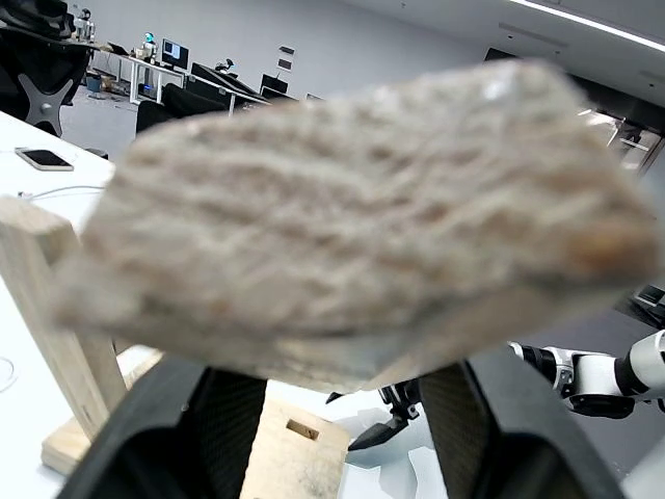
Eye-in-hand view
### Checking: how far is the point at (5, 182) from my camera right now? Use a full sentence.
The range from the camera to the point at (5, 182) is 61.0 cm.

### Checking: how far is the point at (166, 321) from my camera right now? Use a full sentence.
The range from the camera to the point at (166, 321) is 4.2 cm.

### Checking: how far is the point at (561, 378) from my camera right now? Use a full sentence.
The range from the camera to the point at (561, 378) is 38.1 cm.

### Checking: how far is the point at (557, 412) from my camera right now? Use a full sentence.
The range from the camera to the point at (557, 412) is 5.1 cm.

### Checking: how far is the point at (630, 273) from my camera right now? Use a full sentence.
The range from the camera to the point at (630, 273) is 3.7 cm.

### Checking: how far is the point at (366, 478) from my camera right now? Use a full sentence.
The range from the camera to the point at (366, 478) is 33.6 cm.

